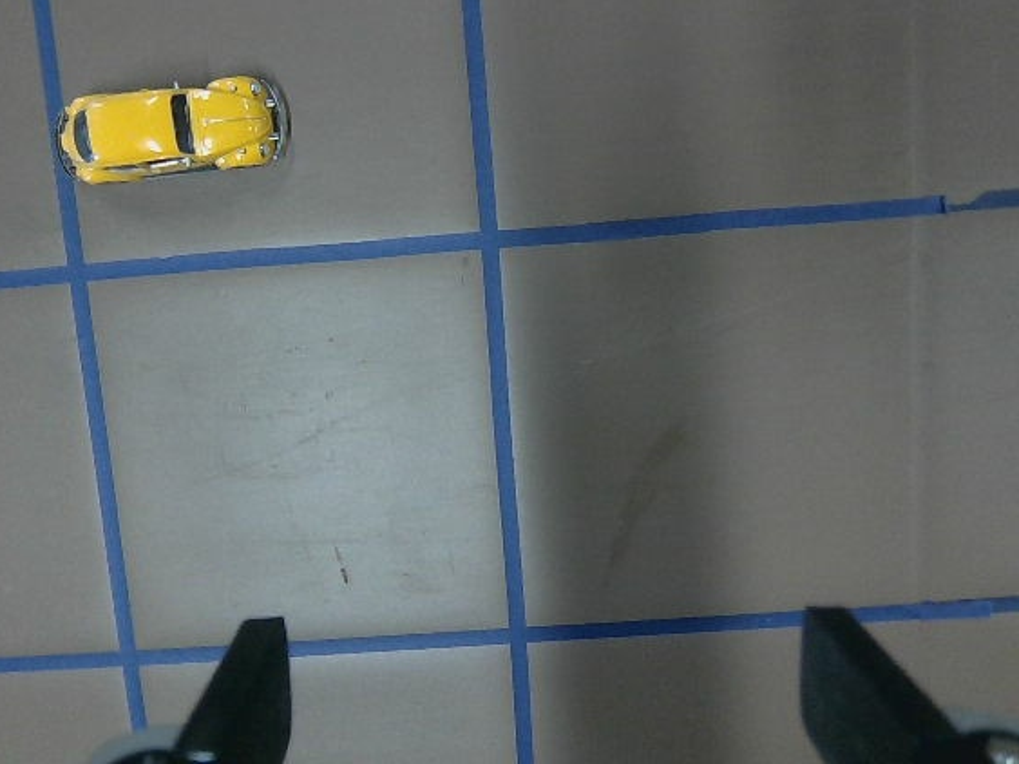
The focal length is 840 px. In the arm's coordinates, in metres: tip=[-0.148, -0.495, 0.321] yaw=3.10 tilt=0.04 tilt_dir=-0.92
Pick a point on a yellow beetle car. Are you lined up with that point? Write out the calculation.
Yellow beetle car: at (225, 125)
Spot straight below the gripper: (513, 383)
Error right in the image ≈ -0.151 m
Error up in the image ≈ 0.146 m
Image right, in the arm's axes = (cos(yaw), sin(yaw)) = (cos(3.10), sin(3.10)) = (-0.999, 0.042)
Image up, in the arm's axes = (-sin(yaw), cos(yaw)) = (-0.042, -0.999)
Move = error right × image right + error up × image up = -0.151 × (-0.999, 0.042) + 0.146 × (-0.042, -0.999) = (0.145, -0.152) m
New position = tip + move = (-0.148, -0.495) + (0.145, -0.152) = (-0.003, -0.647) m
Length of the move = √(0.145² + (-0.152)²) = 0.210 m
Lined up (within 0.02 m)? 0.210 ≥ 0.02, so no
